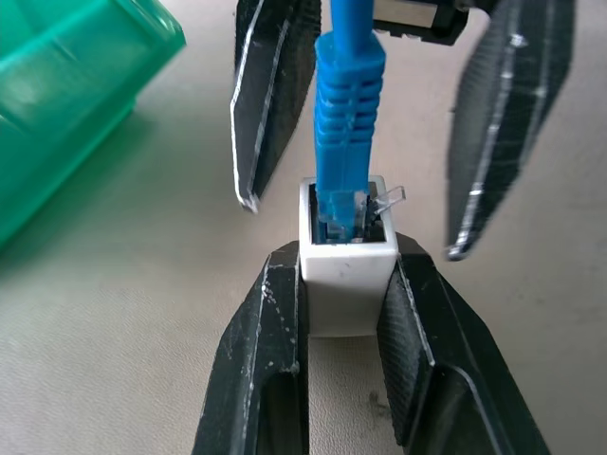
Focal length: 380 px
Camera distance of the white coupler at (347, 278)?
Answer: 0.074 meters
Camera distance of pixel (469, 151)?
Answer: 0.067 meters
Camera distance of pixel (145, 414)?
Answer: 0.083 meters
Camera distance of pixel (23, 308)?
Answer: 0.102 meters
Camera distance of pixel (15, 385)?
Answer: 0.089 meters
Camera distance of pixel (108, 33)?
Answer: 0.123 meters
